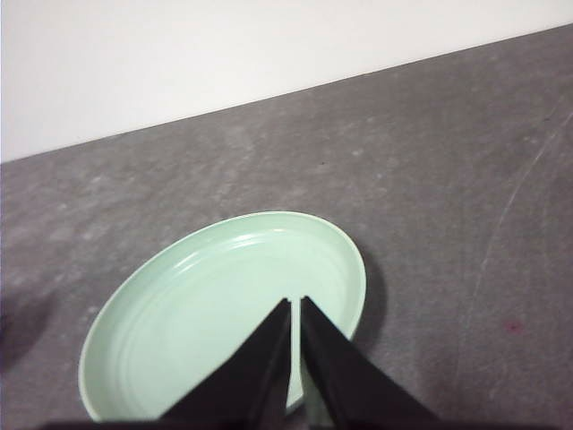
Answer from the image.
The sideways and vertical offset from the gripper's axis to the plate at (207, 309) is 2.7 in left and 4.3 in down.
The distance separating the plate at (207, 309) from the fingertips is 8.1 in.
